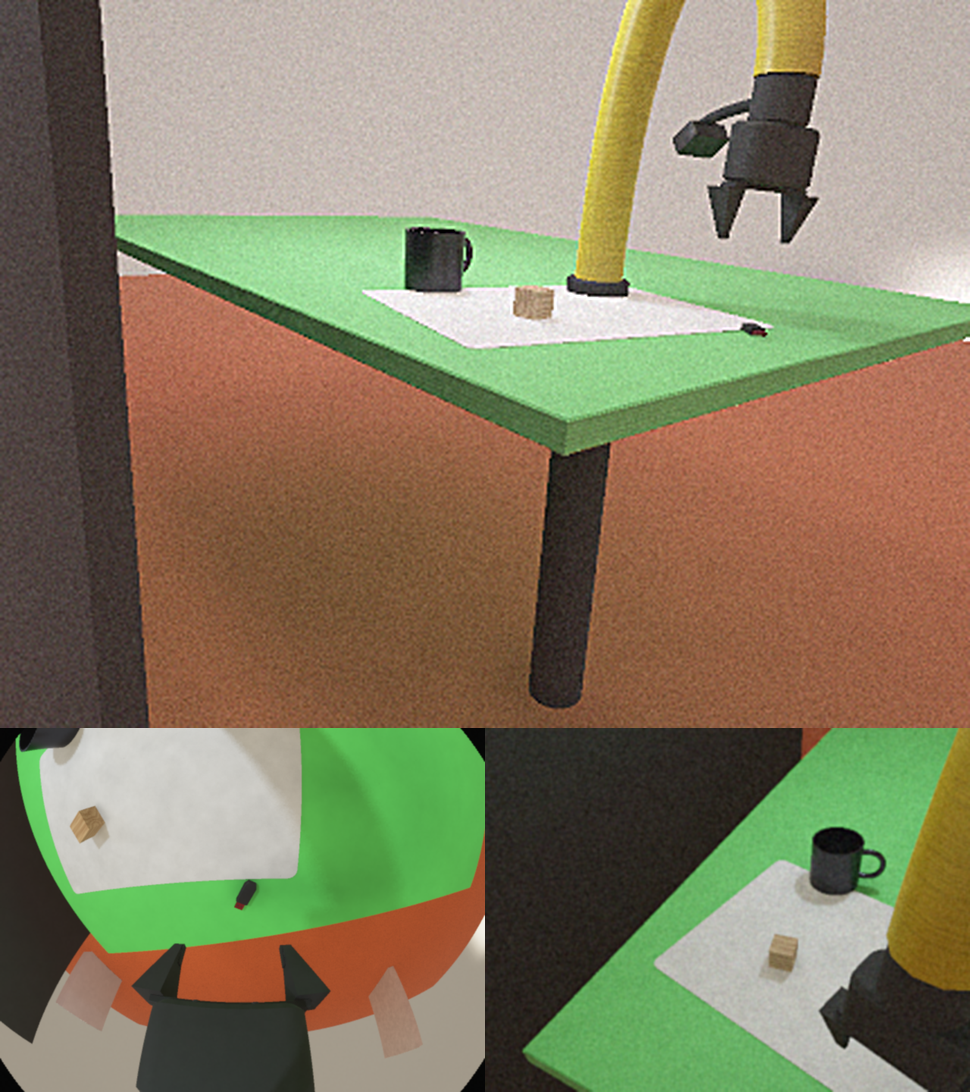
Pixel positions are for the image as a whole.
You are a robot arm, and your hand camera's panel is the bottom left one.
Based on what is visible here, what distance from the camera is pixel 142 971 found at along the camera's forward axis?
1.744 m

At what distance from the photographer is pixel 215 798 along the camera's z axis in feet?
0.535

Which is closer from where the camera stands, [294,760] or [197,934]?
[294,760]

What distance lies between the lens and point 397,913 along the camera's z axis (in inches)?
41.92

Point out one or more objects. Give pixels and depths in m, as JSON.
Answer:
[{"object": "block", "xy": [87, 823], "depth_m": 0.142}, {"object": "plug", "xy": [246, 894], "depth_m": 0.227}]

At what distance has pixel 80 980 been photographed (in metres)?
1.344

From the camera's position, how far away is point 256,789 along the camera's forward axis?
0.156 metres

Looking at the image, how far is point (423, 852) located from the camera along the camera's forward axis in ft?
0.548

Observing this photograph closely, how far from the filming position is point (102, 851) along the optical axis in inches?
7.81

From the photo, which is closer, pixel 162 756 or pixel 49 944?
pixel 162 756

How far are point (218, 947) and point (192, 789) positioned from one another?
128.0cm

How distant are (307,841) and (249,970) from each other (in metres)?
1.488

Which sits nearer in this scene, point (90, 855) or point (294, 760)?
point (294, 760)

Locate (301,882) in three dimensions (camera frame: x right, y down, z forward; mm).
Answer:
(78, -37, 225)

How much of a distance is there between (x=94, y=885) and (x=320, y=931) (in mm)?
1302

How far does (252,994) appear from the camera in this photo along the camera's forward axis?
186.4 centimetres

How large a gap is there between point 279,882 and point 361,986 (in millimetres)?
2436

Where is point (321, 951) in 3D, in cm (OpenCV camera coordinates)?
(66.2, 34.5, 134.8)
